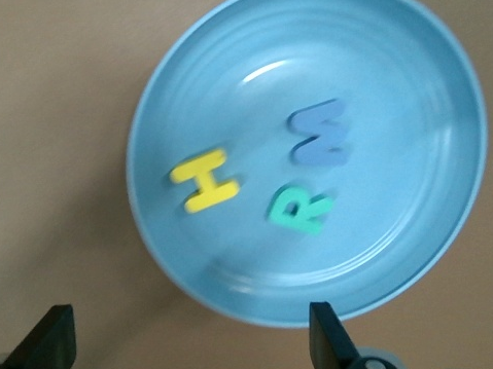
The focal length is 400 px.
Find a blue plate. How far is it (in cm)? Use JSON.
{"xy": [402, 255], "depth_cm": 24.3}
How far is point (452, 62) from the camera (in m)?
0.208
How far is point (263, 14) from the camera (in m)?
0.204
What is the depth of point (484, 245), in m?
0.264
